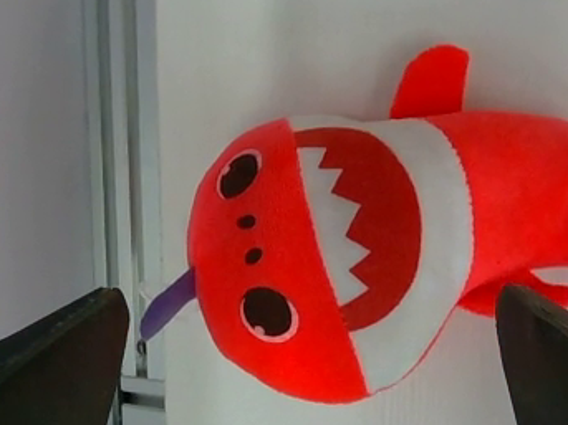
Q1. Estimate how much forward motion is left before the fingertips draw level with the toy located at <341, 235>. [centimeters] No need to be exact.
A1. 6cm.

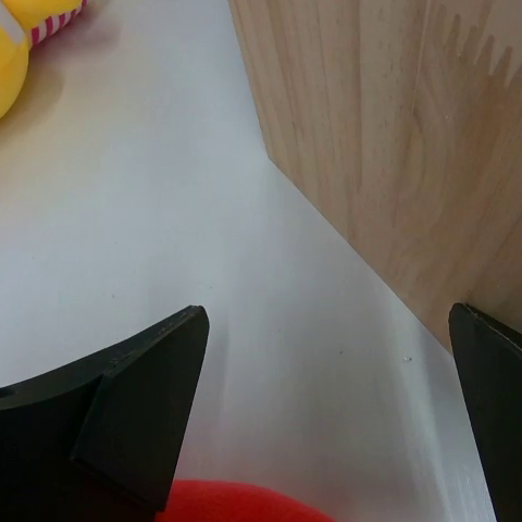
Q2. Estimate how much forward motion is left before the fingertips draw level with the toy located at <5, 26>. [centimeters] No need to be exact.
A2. 16cm.

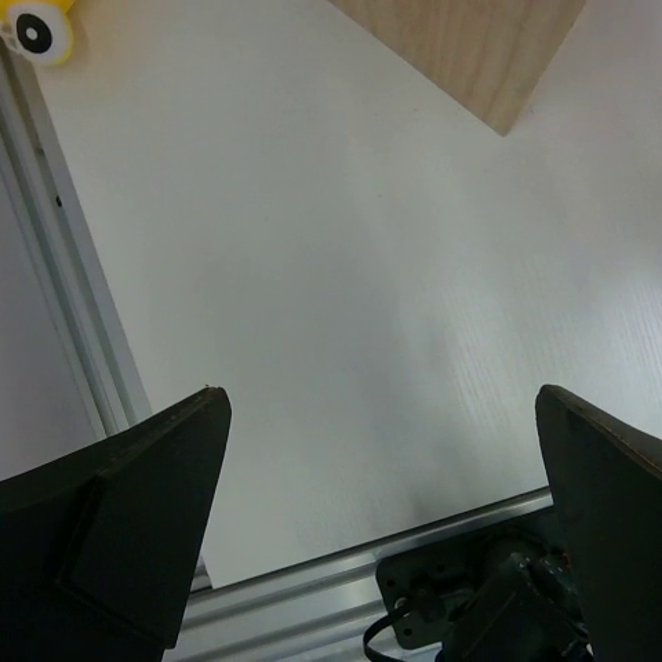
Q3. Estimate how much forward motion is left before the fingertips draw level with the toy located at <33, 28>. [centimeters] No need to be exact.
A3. 30cm.

